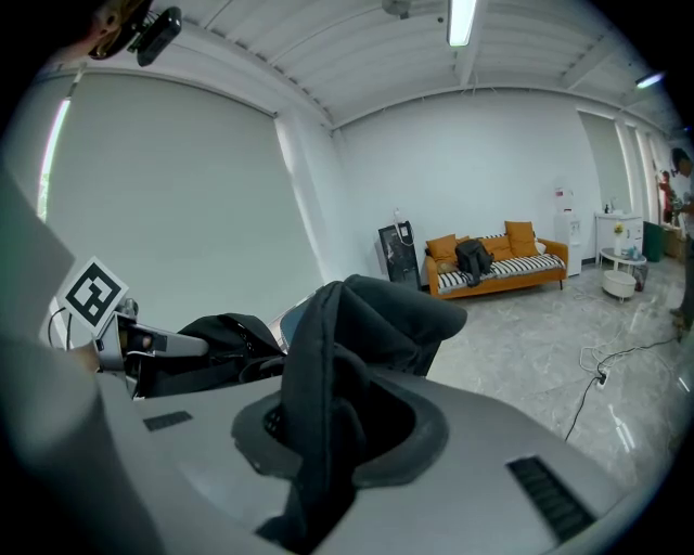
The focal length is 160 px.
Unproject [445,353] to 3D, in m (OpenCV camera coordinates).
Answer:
(0.760, 0.555, 1.102)

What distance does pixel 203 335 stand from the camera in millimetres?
195

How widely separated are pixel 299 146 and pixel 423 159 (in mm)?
1485

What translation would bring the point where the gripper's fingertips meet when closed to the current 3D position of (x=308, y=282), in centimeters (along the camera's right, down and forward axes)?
(-33.5, -5.3, 131.3)

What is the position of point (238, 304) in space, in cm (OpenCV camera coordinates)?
(-63.1, 12.5, 84.1)

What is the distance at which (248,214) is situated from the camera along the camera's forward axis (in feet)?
3.130

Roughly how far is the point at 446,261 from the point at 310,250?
151.2 centimetres

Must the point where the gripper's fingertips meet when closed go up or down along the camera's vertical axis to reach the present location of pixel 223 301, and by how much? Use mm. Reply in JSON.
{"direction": "down", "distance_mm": 53}

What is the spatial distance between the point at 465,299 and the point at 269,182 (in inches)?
91.15

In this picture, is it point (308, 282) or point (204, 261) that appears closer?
point (204, 261)

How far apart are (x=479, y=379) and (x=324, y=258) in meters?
1.543

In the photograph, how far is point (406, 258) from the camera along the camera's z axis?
6.108ft

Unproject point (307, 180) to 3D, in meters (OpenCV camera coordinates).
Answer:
(-0.359, -0.922, 1.316)

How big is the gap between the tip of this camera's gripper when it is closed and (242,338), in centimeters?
21.5

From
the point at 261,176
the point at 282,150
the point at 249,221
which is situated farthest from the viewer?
the point at 282,150

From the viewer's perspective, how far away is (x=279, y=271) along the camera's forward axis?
3.750 ft

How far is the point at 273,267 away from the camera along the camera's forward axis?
43.48 inches

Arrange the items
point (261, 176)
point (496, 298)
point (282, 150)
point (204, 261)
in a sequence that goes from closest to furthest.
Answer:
point (204, 261) → point (261, 176) → point (282, 150) → point (496, 298)

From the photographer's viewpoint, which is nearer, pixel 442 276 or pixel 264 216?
pixel 264 216

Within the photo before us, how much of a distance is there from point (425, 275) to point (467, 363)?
1.403 m

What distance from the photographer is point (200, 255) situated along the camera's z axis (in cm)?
67.5

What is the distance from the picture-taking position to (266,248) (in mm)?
1062

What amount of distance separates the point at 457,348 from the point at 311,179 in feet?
6.154

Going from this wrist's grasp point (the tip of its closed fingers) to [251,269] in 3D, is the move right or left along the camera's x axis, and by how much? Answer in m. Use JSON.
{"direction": "left", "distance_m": 0.601}

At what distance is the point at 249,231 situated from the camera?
0.958 meters

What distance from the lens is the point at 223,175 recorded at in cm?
78.1

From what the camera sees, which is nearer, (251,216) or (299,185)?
(251,216)
